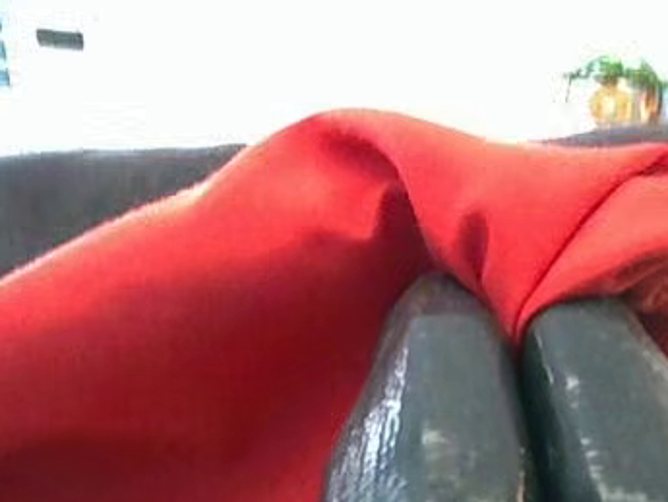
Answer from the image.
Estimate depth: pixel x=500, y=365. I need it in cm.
About 6.3 centimetres from the camera.
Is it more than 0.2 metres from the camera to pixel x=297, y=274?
No
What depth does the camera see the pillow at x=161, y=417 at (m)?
That's 0.094 metres.
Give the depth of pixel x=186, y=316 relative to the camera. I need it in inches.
Pixel x=186, y=316 sits about 3.5 inches away.
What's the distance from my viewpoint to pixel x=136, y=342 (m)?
Roughly 0.090 metres from the viewpoint.
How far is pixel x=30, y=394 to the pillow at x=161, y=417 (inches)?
Estimated: 0.6 inches.
